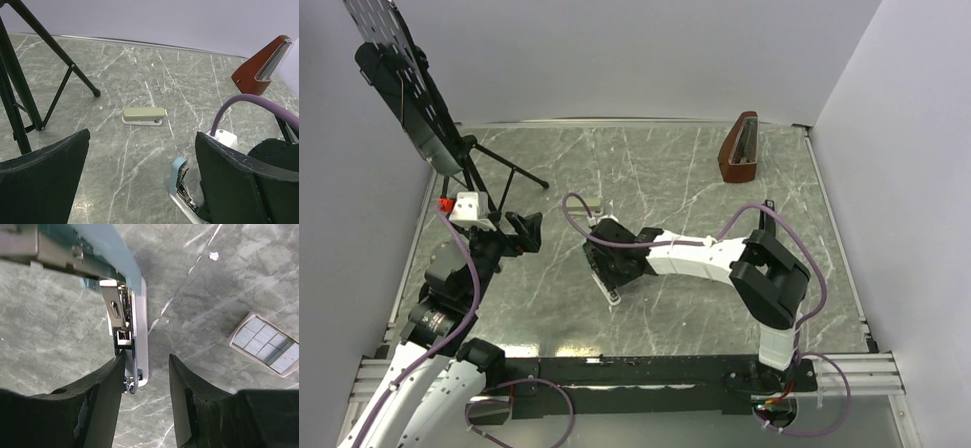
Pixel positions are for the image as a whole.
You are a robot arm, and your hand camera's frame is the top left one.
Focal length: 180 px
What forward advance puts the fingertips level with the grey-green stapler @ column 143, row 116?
The grey-green stapler @ column 143, row 116: 7.6 inches.
